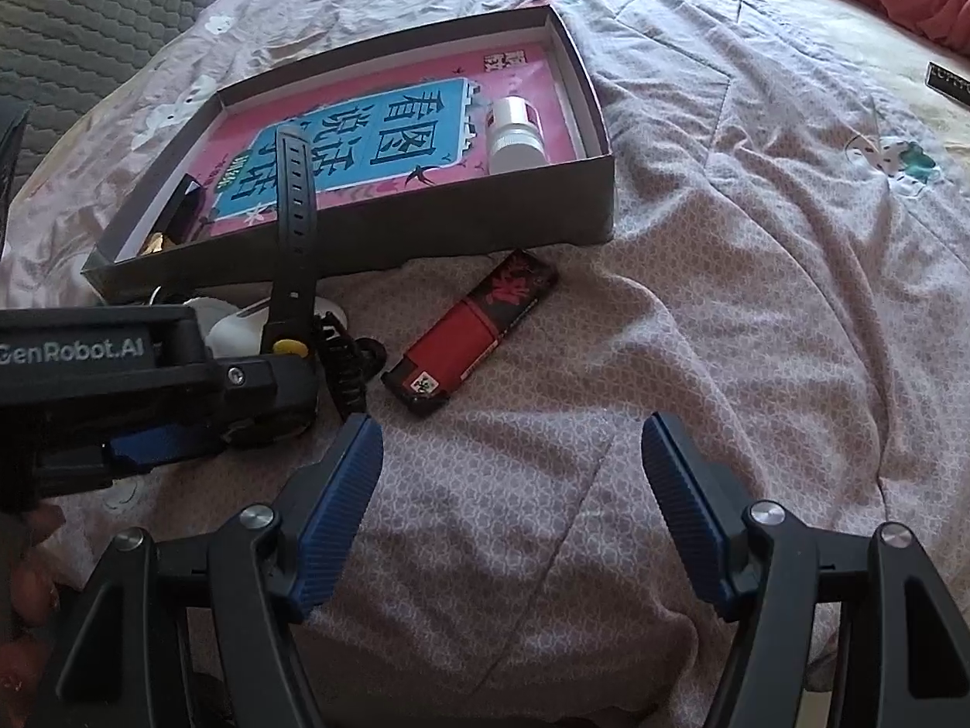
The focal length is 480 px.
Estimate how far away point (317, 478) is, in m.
0.087
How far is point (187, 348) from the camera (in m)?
0.087
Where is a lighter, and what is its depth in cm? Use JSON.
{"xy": [471, 331], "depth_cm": 17.9}
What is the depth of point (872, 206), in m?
0.186
